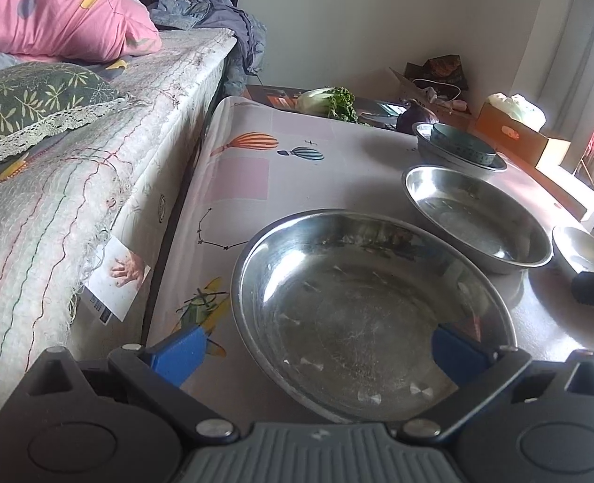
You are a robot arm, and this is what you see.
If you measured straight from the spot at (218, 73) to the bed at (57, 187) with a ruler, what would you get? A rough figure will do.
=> About 1251 millimeters, straight-line.
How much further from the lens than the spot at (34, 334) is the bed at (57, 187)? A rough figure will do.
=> Something like 59 millimeters.
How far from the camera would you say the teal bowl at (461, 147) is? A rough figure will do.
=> 465 millimeters from the camera.
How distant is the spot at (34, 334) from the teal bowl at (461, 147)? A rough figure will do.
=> It comes to 531 millimeters.
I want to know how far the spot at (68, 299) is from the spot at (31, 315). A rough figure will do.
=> Looks like 33 millimeters.
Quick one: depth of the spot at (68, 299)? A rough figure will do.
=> Roughly 160 millimeters from the viewpoint.
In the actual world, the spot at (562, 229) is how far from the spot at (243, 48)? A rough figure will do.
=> ~1439 millimeters
